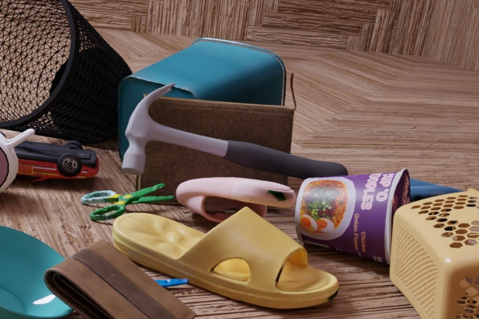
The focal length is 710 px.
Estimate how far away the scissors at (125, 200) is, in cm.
93.9
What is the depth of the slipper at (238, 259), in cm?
77.3
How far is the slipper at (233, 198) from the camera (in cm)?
87.7
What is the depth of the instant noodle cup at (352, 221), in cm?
87.7
